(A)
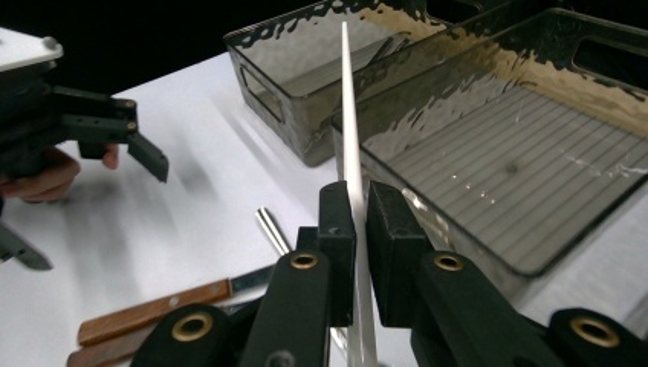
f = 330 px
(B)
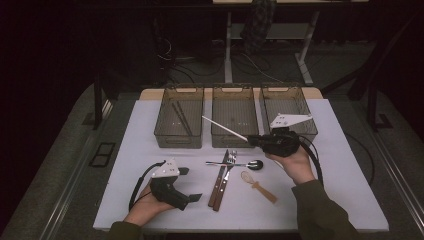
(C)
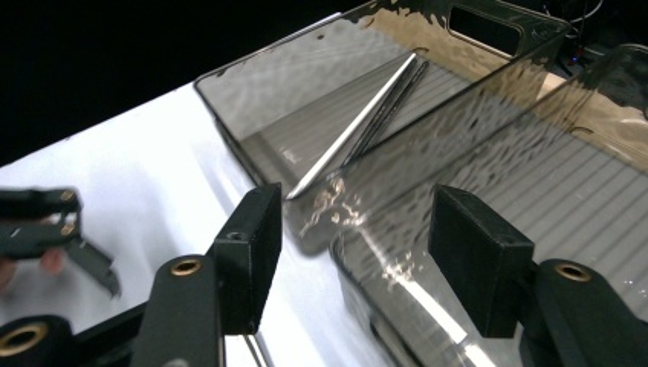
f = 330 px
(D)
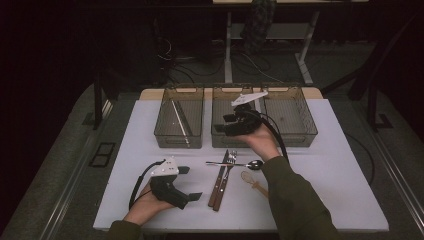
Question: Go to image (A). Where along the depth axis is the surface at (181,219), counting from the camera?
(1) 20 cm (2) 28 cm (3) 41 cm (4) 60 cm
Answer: (2)

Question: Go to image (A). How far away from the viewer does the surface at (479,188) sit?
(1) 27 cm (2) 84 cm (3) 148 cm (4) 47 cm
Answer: (1)

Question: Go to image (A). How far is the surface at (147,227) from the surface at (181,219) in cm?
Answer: 3 cm

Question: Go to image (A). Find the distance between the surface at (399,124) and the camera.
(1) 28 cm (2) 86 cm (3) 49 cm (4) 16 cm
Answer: (1)

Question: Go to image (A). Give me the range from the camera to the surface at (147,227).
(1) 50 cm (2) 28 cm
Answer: (2)

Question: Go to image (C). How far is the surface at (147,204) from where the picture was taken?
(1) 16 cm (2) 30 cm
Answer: (2)

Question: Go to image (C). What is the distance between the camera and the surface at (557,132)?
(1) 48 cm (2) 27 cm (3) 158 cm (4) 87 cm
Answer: (2)

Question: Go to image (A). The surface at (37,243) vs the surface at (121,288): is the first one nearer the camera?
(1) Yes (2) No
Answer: (2)

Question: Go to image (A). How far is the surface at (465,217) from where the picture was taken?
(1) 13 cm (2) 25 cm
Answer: (2)

